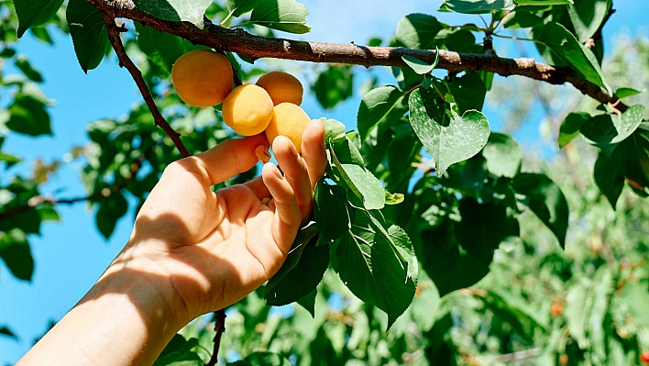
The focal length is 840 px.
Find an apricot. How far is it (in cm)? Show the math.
Pixel: (203, 77)
Edge pixels: (171, 73), (232, 82)
Apparent size = √((232 - 171)² + (82 - 73)²) = 62 px
Real size ≈ 4.2 cm
Distance = focal length · real size / apparent size = 840 · 4.2 / 62 = 56.9 cm
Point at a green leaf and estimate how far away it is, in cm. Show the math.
Pixel: (374, 268)
Edge pixels: (350, 230), (401, 313)
Apparent size = √((401 - 350)² + (313 - 230)²) = 97 px
Real size ≈ 7.1 cm
Distance = focal length · real size / apparent size = 840 · 7.1 / 97 = 61.5 cm
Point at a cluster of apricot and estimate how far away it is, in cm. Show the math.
Pixel: (243, 99)
Edge pixels: (173, 66), (305, 123)
Apparent size = √((305 - 173)² + (123 - 66)²) = 144 px
Real size ≈ 9.7 cm
Distance = focal length · real size / apparent size = 840 · 9.7 / 144 = 56.6 cm
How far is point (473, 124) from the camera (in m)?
0.582
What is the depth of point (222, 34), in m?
0.578
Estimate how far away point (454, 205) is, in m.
0.762
